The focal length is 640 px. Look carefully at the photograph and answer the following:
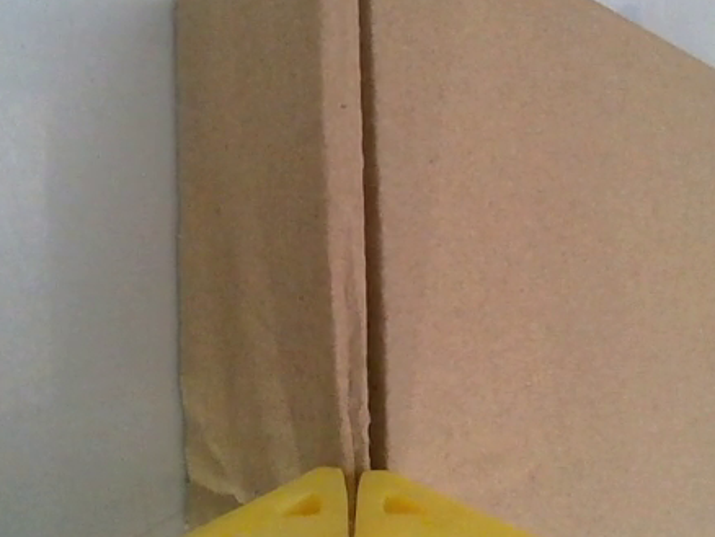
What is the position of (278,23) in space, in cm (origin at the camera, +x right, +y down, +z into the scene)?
(-1.3, -4.1, 10.7)

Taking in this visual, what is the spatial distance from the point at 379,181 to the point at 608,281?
0.249 feet

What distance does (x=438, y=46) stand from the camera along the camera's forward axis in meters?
0.116

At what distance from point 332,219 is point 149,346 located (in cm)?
5.0

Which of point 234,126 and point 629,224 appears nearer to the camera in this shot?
point 234,126

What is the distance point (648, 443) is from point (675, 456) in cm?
1.6

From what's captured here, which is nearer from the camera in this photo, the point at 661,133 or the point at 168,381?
the point at 168,381

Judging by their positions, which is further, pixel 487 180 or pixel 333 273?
pixel 487 180

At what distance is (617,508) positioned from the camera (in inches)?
5.96

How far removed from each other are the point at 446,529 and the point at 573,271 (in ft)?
0.278

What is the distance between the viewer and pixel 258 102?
0.111 meters

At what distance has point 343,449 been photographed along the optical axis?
0.315 feet

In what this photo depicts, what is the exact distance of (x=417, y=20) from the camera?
0.113 m

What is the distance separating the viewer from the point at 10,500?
104 millimetres

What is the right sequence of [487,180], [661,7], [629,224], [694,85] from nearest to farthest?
[487,180] < [629,224] < [694,85] < [661,7]

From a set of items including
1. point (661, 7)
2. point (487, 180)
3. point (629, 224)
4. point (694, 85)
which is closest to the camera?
point (487, 180)

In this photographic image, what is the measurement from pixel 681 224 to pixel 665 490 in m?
0.073

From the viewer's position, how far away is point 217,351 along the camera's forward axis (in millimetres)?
119

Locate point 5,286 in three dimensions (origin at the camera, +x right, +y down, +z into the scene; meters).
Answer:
(-0.059, 0.003, 0.106)

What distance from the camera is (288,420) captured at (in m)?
0.105

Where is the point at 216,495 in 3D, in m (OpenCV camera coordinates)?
(-0.026, 0.042, 0.119)

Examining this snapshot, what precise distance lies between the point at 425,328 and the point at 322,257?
23 mm

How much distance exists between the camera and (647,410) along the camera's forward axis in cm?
16.3
